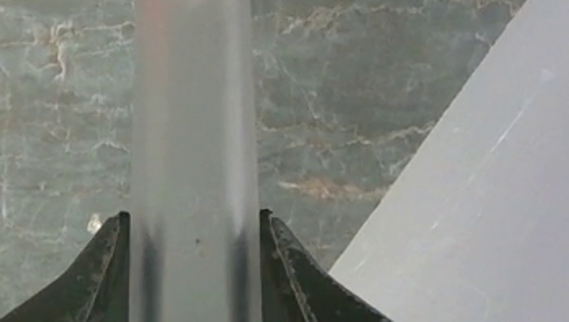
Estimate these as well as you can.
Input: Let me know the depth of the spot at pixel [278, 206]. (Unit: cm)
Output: About 35.6 cm
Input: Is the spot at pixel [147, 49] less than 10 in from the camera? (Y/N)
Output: Y
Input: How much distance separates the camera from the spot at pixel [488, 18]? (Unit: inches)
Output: About 14.0 in
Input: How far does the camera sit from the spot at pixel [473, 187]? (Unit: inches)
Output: About 16.3 in
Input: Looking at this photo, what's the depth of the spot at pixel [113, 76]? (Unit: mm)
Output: About 271 mm
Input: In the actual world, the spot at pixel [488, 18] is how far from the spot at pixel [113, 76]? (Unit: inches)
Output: About 7.4 in
